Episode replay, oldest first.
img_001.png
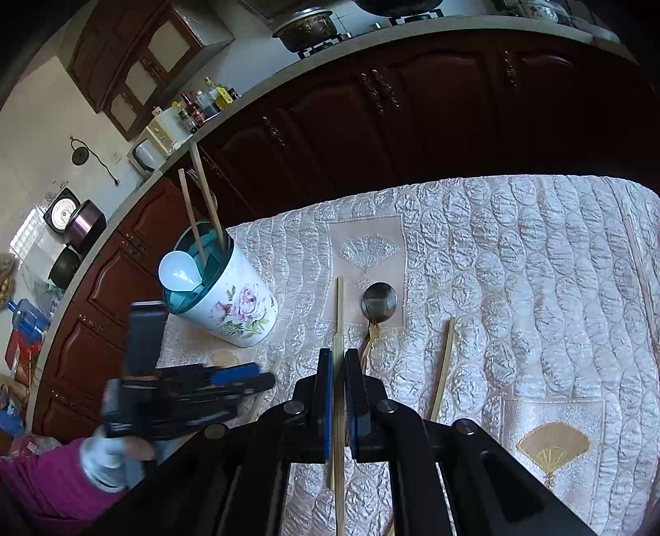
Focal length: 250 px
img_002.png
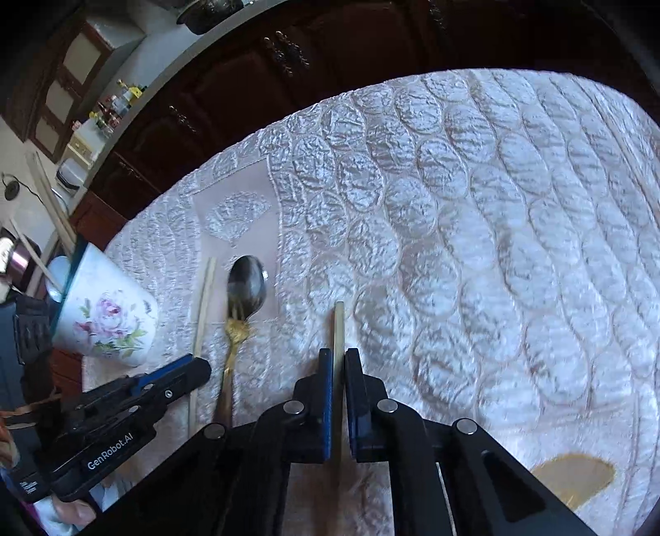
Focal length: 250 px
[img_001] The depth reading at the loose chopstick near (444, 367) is eight inches.
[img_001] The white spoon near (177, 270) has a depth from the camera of twelve inches.
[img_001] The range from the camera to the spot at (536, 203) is eight inches.
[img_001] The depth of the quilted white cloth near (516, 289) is eight inches.
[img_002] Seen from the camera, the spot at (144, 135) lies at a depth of twenty-four inches.
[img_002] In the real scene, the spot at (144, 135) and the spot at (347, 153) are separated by thirty-nine inches, point to point.
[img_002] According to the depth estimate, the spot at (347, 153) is six inches from the camera.
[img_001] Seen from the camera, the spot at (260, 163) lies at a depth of thirty-seven inches.
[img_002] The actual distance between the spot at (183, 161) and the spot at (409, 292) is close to forty-one inches.
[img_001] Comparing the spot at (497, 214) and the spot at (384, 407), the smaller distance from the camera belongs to the spot at (384, 407).
